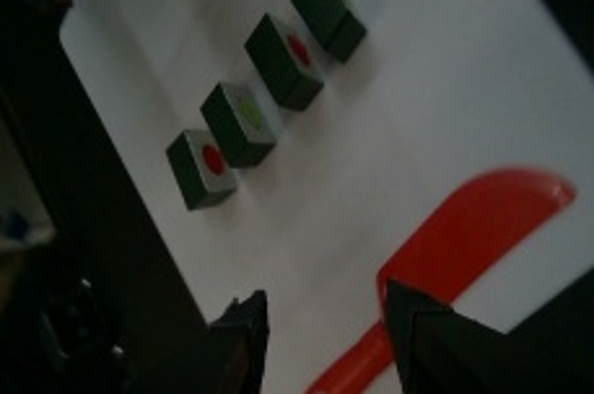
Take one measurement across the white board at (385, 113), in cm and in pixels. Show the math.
Physical size ≈ 27.9 cm
Edge pixels: (162, 230), (553, 26)
Size in the image = sqrt((553 - 162)^2 + (230 - 26)^2) = 441 px
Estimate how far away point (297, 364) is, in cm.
29.5
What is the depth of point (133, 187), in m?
0.327
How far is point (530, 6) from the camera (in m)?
0.218
